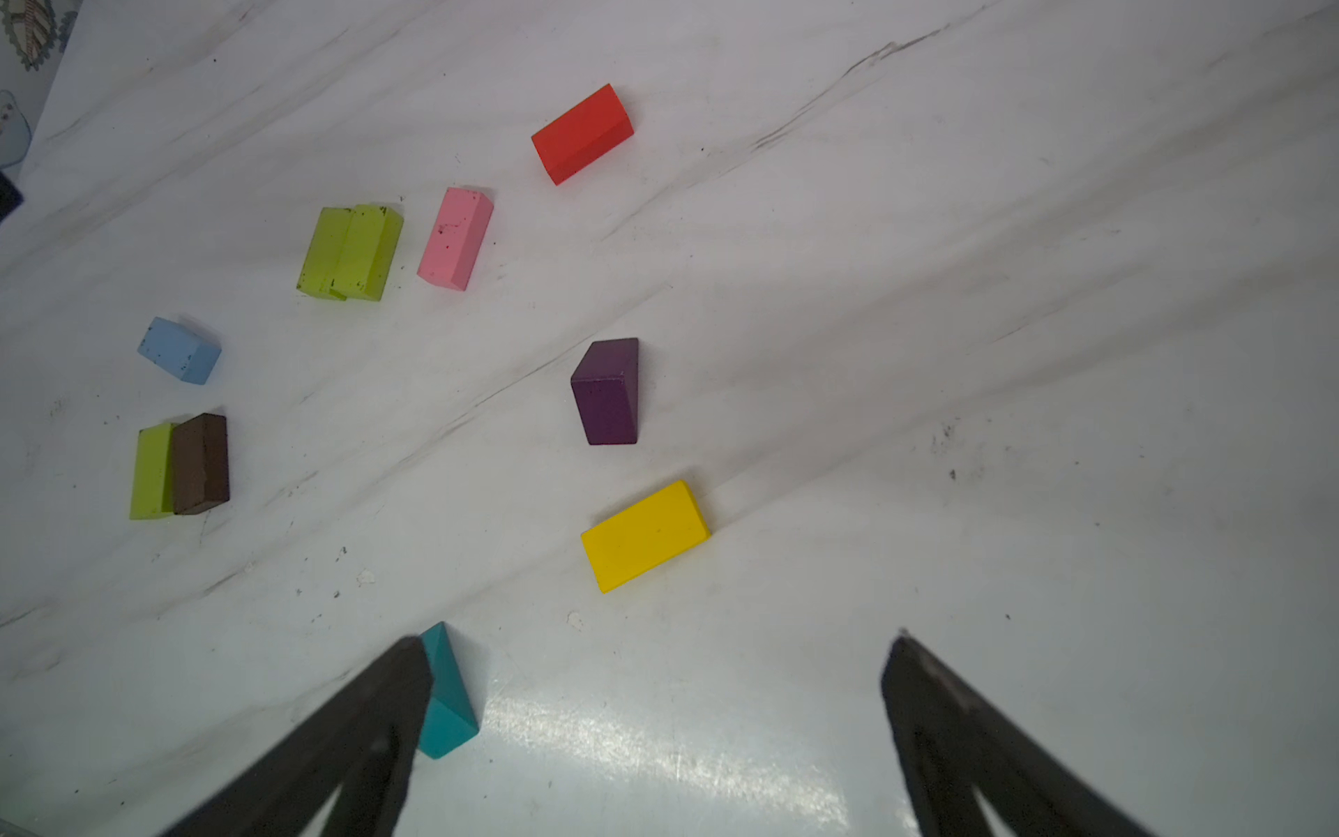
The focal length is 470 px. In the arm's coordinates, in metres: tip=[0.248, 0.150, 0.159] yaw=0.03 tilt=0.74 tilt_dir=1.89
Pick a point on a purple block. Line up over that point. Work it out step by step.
Purple block: pixel (607, 370)
Spot straight below the gripper: (724, 575)
Offset right in the image ≈ -0.054 m
Offset up in the image ≈ 0.097 m
Image right, in the arm's axes = (cos(yaw), sin(yaw)) = (cos(0.03), sin(0.03)) = (1.000, 0.030)
Image up, in the arm's axes = (-sin(yaw), cos(yaw)) = (-0.030, 1.000)
Move = offset right × image right + offset up × image up = -0.054 × (1.000, 0.030) + 0.097 × (-0.030, 1.000) = (-0.057, 0.095) m
New position = tip + move = (0.248, 0.150) + (-0.057, 0.095) = (0.191, 0.245) m
Distance to move = √((-0.057)² + 0.095²) = 0.111 m
Already lined up (within 0.02 m)? 0.111 ≥ 0.02, so no
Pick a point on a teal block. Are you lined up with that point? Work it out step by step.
Teal block: pixel (448, 725)
Spot straight below the gripper: (724, 575)
Offset right in the image ≈ -0.143 m
Offset up in the image ≈ -0.071 m
Image right, in the arm's axes = (cos(yaw), sin(yaw)) = (cos(0.03), sin(0.03)) = (1.000, 0.030)
Image up, in the arm's axes = (-sin(yaw), cos(yaw)) = (-0.030, 1.000)
Move = offset right × image right + offset up × image up = -0.143 × (1.000, 0.030) + (-0.071) × (-0.030, 1.000) = (-0.141, -0.075) m
New position = tip + move = (0.248, 0.150) + (-0.141, -0.075) = (0.107, 0.075) m
Distance to move = √((-0.141)² + (-0.075)²) = 0.160 m
Lined up (within 0.02 m)? 0.160 ≥ 0.02, so no
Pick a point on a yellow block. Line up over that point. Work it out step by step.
Yellow block: pixel (653, 530)
Spot straight below the gripper: (724, 575)
Offset right in the image ≈ -0.032 m
Offset up in the image ≈ 0.021 m
Image right, in the arm's axes = (cos(yaw), sin(yaw)) = (cos(0.03), sin(0.03)) = (1.000, 0.030)
Image up, in the arm's axes = (-sin(yaw), cos(yaw)) = (-0.030, 1.000)
Move = offset right × image right + offset up × image up = -0.032 × (1.000, 0.030) + 0.021 × (-0.030, 1.000) = (-0.033, 0.020) m
New position = tip + move = (0.248, 0.150) + (-0.033, 0.020) = (0.215, 0.170) m
Distance to move = √((-0.033)² + 0.020²) = 0.039 m
Already lined up (within 0.02 m)? 0.039 ≥ 0.02, so no
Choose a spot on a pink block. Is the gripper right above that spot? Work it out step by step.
Pink block: pixel (467, 207)
Spot straight below the gripper: (724, 575)
Offset right in the image ≈ -0.155 m
Offset up in the image ≈ 0.211 m
Image right, in the arm's axes = (cos(yaw), sin(yaw)) = (cos(0.03), sin(0.03)) = (1.000, 0.030)
Image up, in the arm's axes = (-sin(yaw), cos(yaw)) = (-0.030, 1.000)
Move = offset right × image right + offset up × image up = -0.155 × (1.000, 0.030) + 0.211 × (-0.030, 1.000) = (-0.161, 0.206) m
New position = tip + move = (0.248, 0.150) + (-0.161, 0.206) = (0.087, 0.356) m
Distance to move = √((-0.161)² + 0.206²) = 0.261 m
Lined up (within 0.02 m)? 0.261 ≥ 0.02, so no
